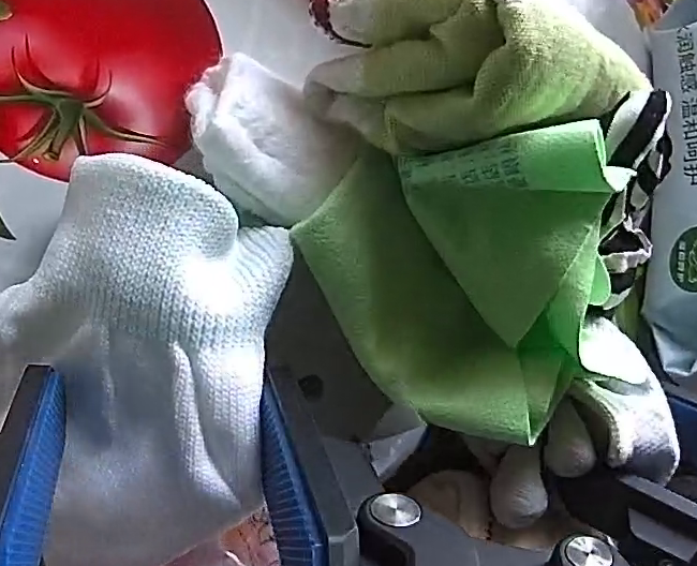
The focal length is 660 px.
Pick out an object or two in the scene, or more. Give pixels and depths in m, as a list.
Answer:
- green cloth (468,271): 0.138 m

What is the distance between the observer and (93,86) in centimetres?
14.4

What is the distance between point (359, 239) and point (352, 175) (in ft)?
0.044

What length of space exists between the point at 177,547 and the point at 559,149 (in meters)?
0.101

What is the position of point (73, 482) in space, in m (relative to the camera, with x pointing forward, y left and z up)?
(0.103, 0.045, -0.035)

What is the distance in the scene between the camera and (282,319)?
16.7 centimetres

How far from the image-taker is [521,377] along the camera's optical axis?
14.1 cm

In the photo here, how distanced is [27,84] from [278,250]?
2.90 inches

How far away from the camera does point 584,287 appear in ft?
0.447

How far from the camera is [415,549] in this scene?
78 mm

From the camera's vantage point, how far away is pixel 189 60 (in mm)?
157

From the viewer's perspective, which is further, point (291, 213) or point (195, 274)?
point (291, 213)

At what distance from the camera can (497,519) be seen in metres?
0.157

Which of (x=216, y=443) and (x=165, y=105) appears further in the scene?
(x=165, y=105)

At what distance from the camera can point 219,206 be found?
11.4cm

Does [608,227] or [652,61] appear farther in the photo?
[652,61]

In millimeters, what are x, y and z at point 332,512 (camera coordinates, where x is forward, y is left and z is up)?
(84, 1, -30)

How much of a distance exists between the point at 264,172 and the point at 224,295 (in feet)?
0.096
